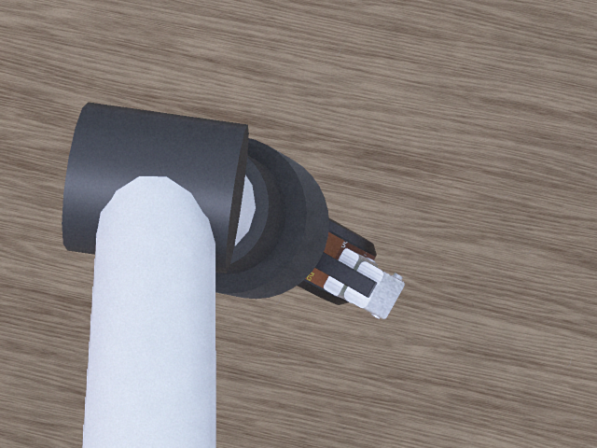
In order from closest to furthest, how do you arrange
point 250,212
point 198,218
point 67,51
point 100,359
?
point 100,359 < point 198,218 < point 250,212 < point 67,51

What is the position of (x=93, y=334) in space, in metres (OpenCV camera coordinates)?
(-0.069, 0.037, 0.619)

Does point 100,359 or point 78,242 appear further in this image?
point 78,242

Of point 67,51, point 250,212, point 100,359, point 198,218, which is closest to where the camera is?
point 100,359

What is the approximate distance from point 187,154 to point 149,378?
106mm

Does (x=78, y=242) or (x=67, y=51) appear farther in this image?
(x=67, y=51)

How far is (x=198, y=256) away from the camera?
0.642m

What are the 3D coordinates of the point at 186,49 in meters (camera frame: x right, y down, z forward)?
(-0.134, -0.207, 2.198)

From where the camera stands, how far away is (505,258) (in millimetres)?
2094

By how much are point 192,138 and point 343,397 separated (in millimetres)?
1367

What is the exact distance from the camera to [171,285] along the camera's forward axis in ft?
2.042

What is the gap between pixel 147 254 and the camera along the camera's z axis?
0.632 meters

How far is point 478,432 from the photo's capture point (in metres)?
2.003

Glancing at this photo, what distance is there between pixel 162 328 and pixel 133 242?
44mm

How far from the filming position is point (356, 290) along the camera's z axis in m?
0.840

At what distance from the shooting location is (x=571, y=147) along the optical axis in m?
2.158

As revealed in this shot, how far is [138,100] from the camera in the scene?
2166 millimetres

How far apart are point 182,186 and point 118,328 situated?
0.240 feet

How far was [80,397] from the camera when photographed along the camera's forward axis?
6.582 feet

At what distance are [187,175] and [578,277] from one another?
1.470 metres

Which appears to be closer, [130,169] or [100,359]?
[100,359]

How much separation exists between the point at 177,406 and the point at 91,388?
0.110 ft

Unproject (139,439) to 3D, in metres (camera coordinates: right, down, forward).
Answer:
(-0.049, 0.066, 0.570)
